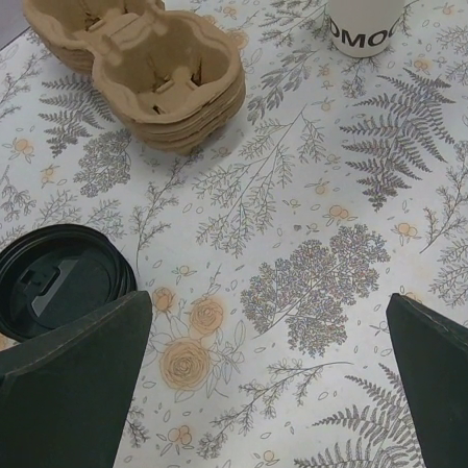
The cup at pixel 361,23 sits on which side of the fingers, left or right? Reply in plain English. The side of the gripper that the cup at pixel 361,23 is on is the right.
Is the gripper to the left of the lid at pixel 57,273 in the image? no
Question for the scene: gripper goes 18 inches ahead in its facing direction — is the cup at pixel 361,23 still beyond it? no
